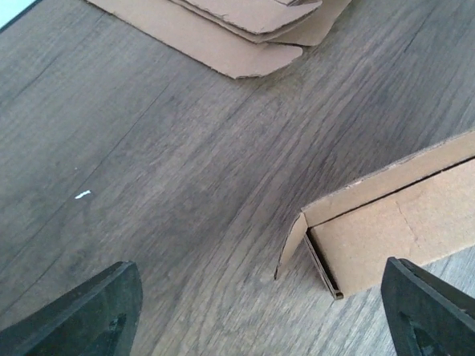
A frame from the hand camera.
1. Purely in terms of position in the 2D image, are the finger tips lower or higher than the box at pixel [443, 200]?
lower
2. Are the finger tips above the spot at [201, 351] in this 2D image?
yes
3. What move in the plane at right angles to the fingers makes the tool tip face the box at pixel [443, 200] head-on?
right by 7 centimeters, then up by 1 centimeter
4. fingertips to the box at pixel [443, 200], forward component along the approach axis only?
4 centimeters
